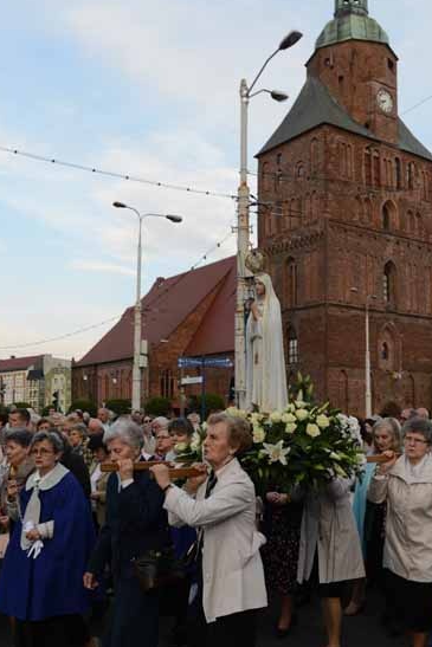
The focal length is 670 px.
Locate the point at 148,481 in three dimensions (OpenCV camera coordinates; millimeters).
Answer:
(-416, 978, 4055)

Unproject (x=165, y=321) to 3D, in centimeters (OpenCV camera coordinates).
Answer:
(-461, -17, 6067)

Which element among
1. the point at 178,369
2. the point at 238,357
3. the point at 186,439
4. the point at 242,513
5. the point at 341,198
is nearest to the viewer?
the point at 242,513

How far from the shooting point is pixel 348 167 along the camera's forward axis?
46712 millimetres

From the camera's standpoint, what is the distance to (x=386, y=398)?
45938 mm

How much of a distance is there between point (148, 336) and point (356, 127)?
84.6 ft

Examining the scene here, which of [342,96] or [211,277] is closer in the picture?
[342,96]

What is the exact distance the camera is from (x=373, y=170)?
48153 millimetres

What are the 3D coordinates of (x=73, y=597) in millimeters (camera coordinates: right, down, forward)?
(-1004, 1939, 4597)

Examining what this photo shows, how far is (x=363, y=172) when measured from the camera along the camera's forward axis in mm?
47430

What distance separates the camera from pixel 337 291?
45.1 metres

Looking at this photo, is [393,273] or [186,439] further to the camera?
[393,273]

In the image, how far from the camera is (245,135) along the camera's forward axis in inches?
509

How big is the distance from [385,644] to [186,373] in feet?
167

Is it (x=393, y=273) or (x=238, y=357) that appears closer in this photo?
(x=238, y=357)

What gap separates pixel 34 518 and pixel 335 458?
2.22m

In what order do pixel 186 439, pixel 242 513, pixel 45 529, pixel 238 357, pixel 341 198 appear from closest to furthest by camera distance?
pixel 242 513 < pixel 45 529 < pixel 186 439 < pixel 238 357 < pixel 341 198

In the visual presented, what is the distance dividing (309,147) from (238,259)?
37.2 m

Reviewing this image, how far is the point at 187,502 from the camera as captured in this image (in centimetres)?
346

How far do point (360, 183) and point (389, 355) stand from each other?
12.2 meters

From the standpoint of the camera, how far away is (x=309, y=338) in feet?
149

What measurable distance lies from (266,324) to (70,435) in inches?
101

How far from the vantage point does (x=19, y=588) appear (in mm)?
4563
